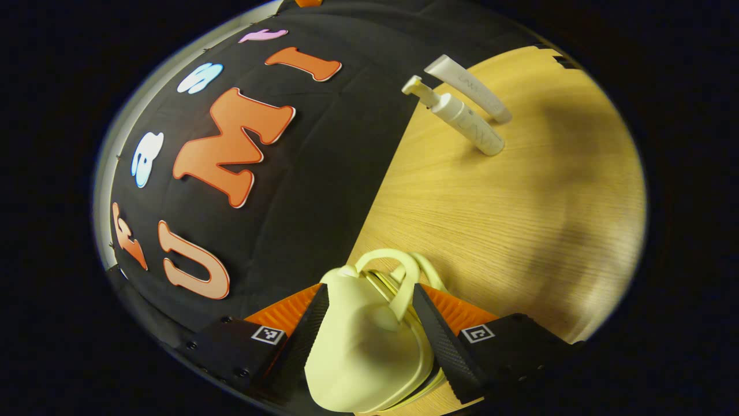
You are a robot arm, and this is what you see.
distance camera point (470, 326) 7.4 cm
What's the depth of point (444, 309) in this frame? 9.7 cm
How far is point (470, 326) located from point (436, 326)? 2.2 cm
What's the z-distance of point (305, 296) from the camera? 11.4 cm
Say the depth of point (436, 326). 8.3 cm
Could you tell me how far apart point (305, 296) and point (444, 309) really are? 9.8 cm
